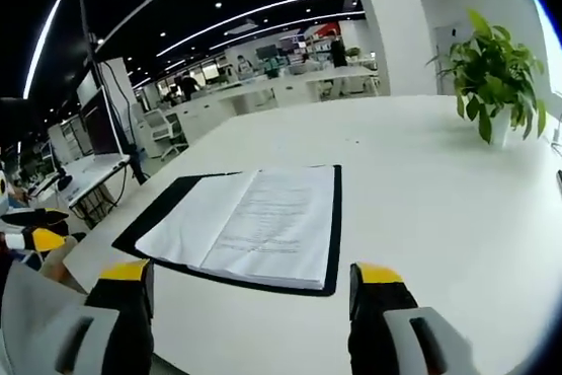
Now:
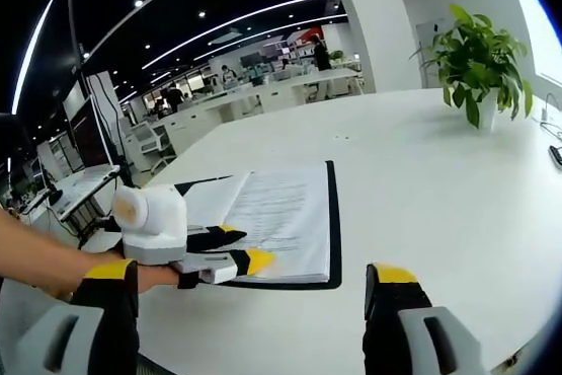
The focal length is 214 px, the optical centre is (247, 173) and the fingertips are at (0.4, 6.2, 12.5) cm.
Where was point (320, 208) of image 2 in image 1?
[323, 213]
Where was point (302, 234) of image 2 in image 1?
[302, 238]
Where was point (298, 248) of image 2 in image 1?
[297, 252]
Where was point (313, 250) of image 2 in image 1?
[312, 255]
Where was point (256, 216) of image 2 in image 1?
[260, 216]
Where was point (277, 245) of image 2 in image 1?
[278, 247]
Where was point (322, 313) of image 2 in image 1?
[314, 317]
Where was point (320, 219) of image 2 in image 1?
[322, 224]
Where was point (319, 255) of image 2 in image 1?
[317, 261]
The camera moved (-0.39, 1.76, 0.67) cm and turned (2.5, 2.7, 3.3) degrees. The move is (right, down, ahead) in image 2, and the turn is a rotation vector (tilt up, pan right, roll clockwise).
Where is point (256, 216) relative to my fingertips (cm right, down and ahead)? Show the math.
In image 1: (260, 216)
Lens distortion: small
Without the rotation = (260, 216) rotated by (-2.5, -2.7, -3.3) degrees = (253, 225)
Parallax in y = 225 - 216 = 9 px, too small to triangulate
Depth by eye ≈ 36.5 cm
Right of the camera = (x - centre x) × depth / focal length = (256 - 247) × 36.5 / 214 = 1.5 cm
Down from the camera = (y - centre y) × depth / focal length = (216 - 173) × 36.5 / 214 = 7.3 cm
Offset = (right, down, depth) - fingertips = (1.5, 7.3, 36.5) - (0.4, 6.2, 12.5) = (1.1, 1.1, 24.0) cm
Between the fingers? no
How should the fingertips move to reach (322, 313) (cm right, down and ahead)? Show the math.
In image 1: (314, 317)
Lens distortion: too large to triangulate
Depth by eye ≈ 18.6 cm
Right of the camera ≈ 8.1 cm
Down from the camera ≈ 15.2 cm
Offset = (right, down, depth) - fingertips = (8.1, 15.2, 18.6) - (0.4, 6.2, 12.5) = (7.7, 9.0, 6.1) cm
Between the fingers? no
